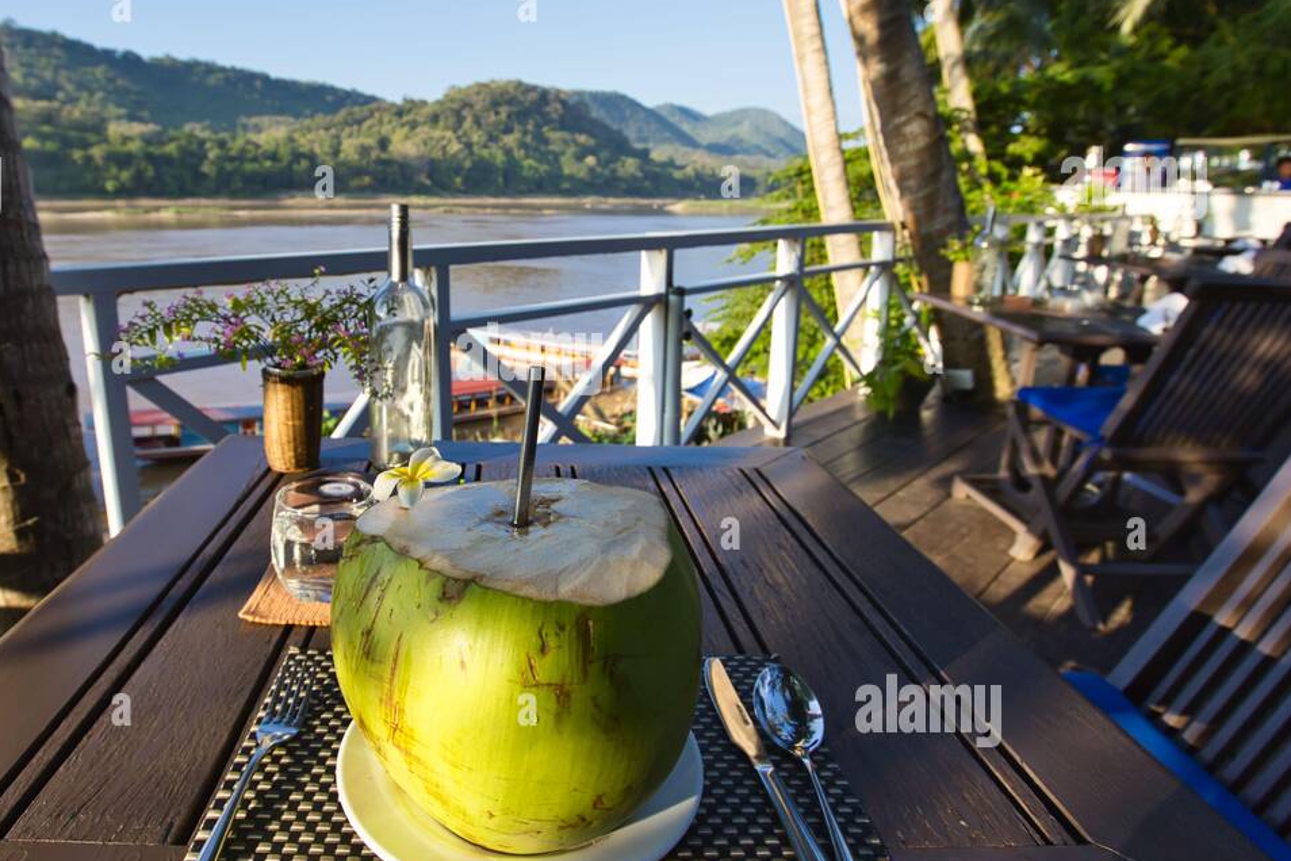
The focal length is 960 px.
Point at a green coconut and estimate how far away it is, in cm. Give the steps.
Pixel: (523, 655)
Opposite edges: (368, 512), (657, 787)
Apparent span = sqrt((657 - 368)**2 + (787 - 512)**2) = 399 px
True span ~ 17.9 cm
Depth = focal length * true span / apparent span = 960 * 17.9 / 399 = 43.1 cm
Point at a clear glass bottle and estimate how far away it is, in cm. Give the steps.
Pixel: (399, 354)
Opposite edges: (393, 466), (403, 206)
Apparent span = sqrt((403 - 393)**2 + (466 - 206)**2) = 260 px
True span ~ 31.2 cm
Depth = focal length * true span / apparent span = 960 * 31.2 / 260 = 115.2 cm
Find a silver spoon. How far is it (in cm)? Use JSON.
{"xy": [804, 739], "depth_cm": 60.9}
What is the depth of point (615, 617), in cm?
41.6
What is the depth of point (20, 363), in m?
1.649
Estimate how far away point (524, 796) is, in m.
0.430
